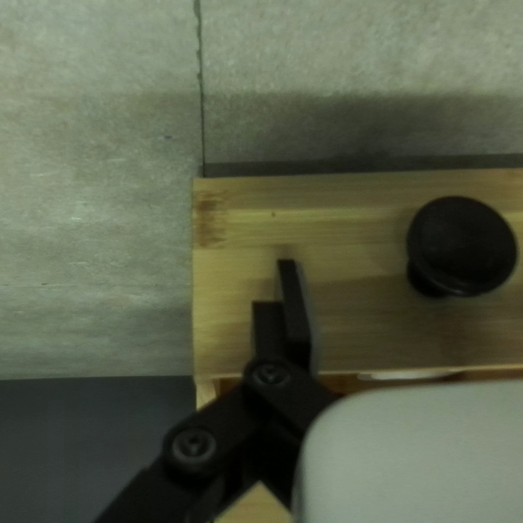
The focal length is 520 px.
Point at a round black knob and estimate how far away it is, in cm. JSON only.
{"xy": [463, 246], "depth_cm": 16.2}
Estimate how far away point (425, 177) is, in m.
0.183
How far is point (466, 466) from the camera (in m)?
0.069
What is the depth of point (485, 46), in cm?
14.3
